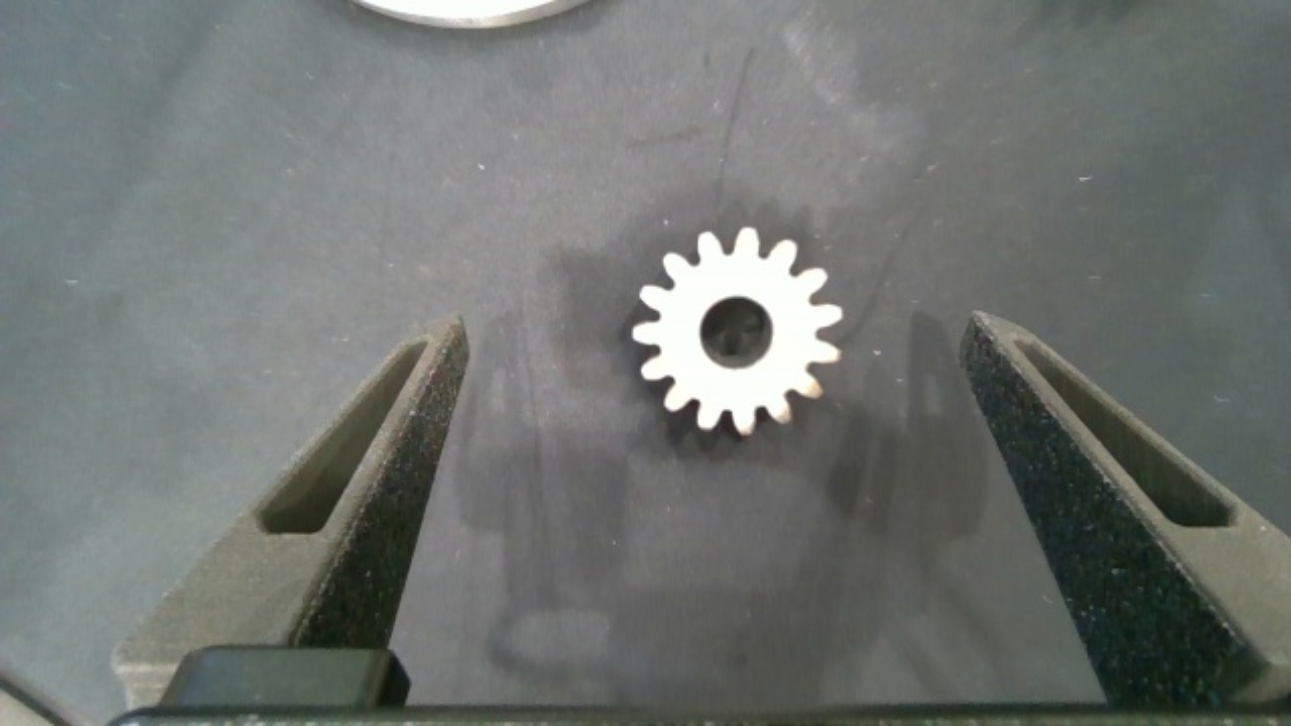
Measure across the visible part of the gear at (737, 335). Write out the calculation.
Actual span ~ 3.9 cm
Edge pixels: (737, 236), (737, 428)
Span in pixels = 428 - 236 = 192 px
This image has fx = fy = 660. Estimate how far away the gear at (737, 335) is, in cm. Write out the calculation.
Depth = focal length * actual span / span in pixels = 660 * 3.9 / 192 = 13.4 cm
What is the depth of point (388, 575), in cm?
8.9
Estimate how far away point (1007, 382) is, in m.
0.109
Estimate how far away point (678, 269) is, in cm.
13.3
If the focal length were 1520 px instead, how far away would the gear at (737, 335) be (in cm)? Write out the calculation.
Depth = focal length * actual span / span in pixels = 1520 * 3.9 / 192 = 30.9 cm
